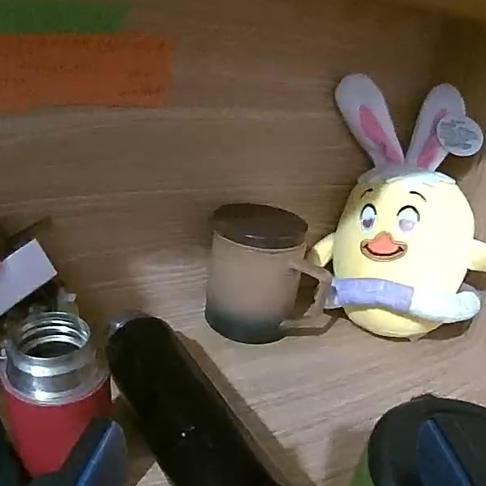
Distance to the camera of the mug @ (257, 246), compared with the black tumbler: farther.
Sliding the black tumbler over to the mug would move it in the image in this vertical direction: up.
